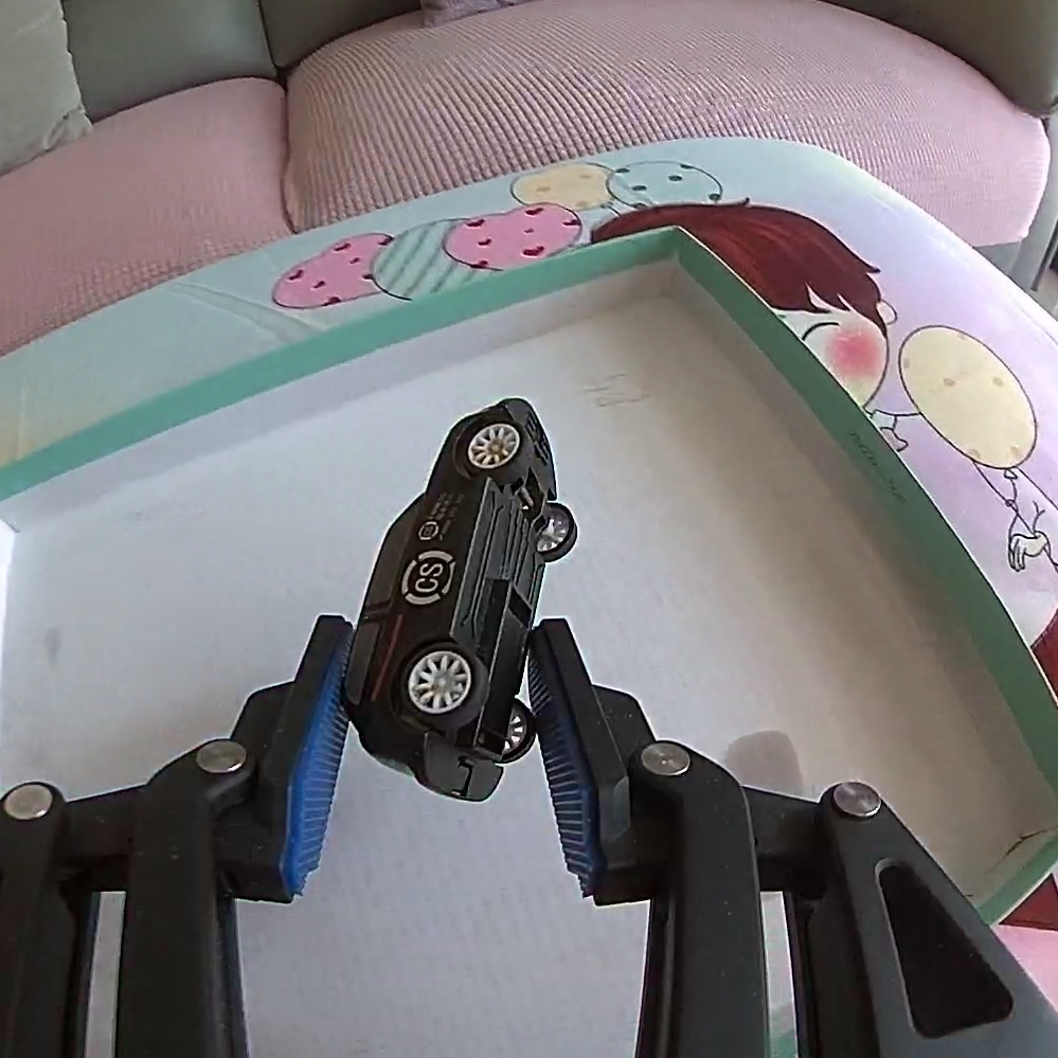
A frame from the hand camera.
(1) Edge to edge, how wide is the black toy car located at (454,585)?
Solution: 2.9 cm.
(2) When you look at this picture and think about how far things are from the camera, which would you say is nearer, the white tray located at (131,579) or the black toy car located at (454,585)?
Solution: The black toy car.
